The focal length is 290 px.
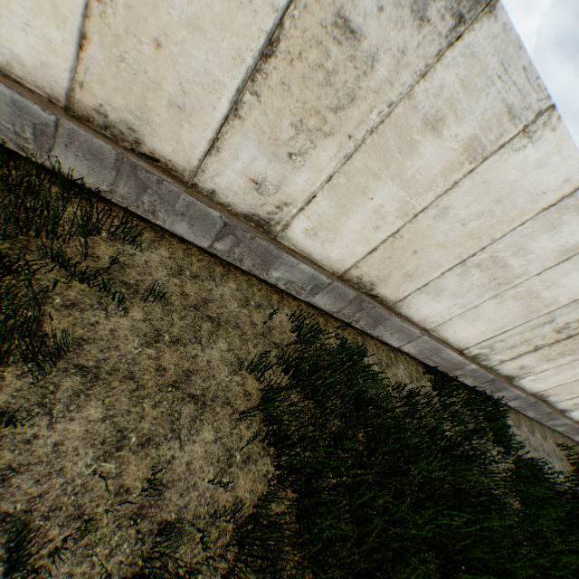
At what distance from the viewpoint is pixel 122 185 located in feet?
10.8

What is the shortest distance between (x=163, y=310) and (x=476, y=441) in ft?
22.7

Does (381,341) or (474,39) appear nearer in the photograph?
(474,39)

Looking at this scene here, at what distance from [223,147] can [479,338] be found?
5827mm

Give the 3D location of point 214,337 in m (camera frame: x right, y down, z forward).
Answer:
(-0.90, 0.58, 3.48)

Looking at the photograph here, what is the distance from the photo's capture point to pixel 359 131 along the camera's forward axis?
2.95 metres

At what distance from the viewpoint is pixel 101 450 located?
2.24 meters

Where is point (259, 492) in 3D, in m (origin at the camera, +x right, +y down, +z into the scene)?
(-0.29, 1.97, 2.80)

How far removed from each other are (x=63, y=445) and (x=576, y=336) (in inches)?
326

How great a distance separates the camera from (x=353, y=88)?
268 centimetres

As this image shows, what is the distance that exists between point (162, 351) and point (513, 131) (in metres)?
4.26

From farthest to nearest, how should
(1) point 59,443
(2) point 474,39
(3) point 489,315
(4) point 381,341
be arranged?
(4) point 381,341 > (3) point 489,315 > (2) point 474,39 > (1) point 59,443

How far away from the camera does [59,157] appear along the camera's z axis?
10.0 feet

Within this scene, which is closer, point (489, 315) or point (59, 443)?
point (59, 443)

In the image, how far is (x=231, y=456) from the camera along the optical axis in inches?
111

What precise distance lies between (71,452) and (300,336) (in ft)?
9.41

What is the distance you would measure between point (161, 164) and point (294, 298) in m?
2.78

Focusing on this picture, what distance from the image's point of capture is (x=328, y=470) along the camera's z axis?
2939 mm

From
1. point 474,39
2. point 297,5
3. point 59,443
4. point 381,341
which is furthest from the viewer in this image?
point 381,341

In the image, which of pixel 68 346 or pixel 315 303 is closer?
pixel 68 346

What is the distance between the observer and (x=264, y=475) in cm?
293

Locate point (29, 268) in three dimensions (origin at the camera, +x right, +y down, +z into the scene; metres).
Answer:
(-2.24, -0.18, 2.49)

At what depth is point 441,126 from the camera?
293 centimetres
